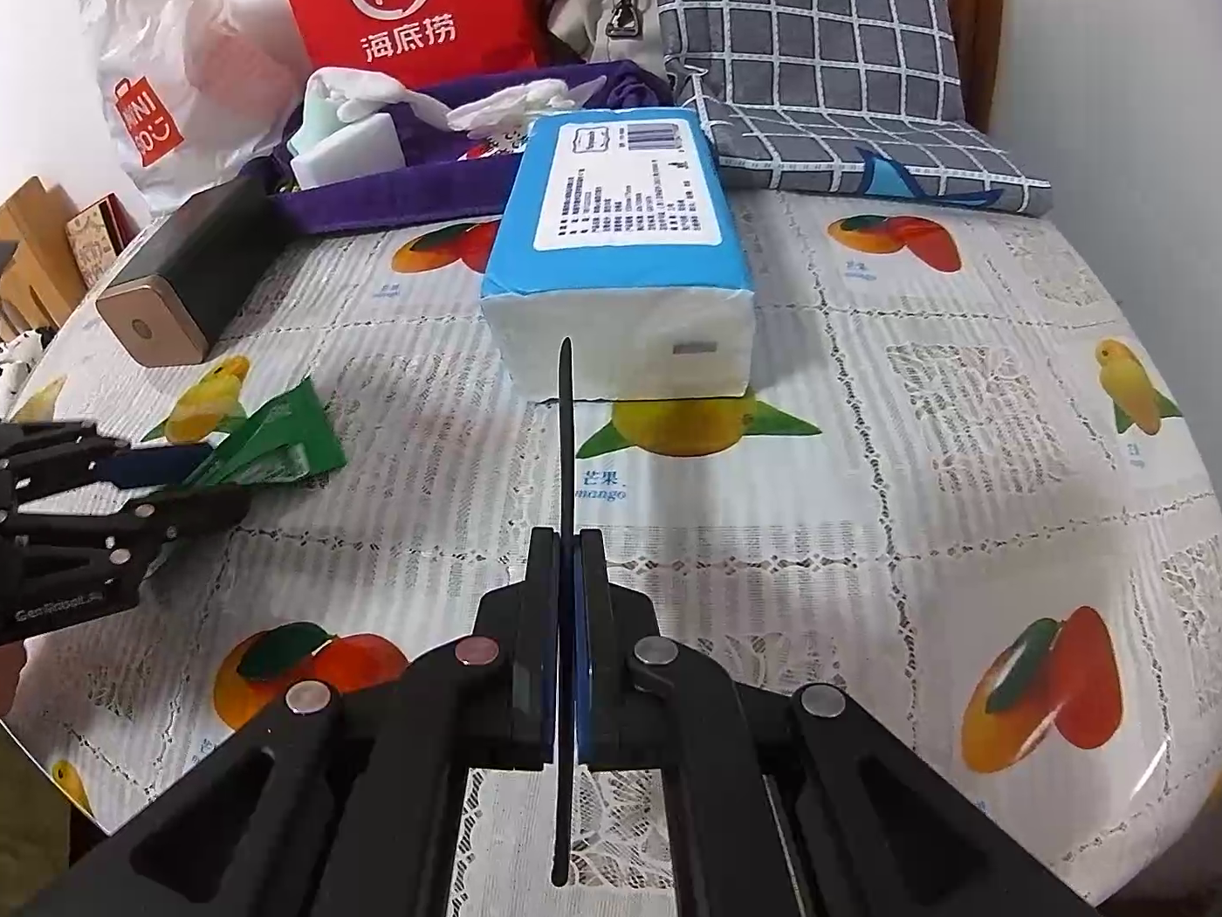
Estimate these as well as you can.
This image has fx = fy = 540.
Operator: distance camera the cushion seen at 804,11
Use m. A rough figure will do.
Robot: ~0.31 m
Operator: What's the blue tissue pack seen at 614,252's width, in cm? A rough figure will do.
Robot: ~8 cm
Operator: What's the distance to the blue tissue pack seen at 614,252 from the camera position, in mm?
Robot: ~170 mm
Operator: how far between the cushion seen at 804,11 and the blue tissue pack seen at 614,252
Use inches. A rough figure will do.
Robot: ~13 in
